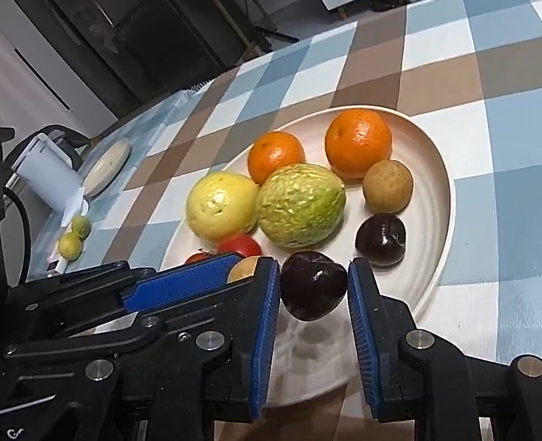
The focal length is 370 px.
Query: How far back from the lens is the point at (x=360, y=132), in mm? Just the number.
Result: 201
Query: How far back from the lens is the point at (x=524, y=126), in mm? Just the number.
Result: 172
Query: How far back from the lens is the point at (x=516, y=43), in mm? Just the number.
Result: 209
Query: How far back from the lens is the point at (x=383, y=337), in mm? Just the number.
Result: 84
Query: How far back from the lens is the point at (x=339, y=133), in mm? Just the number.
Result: 208
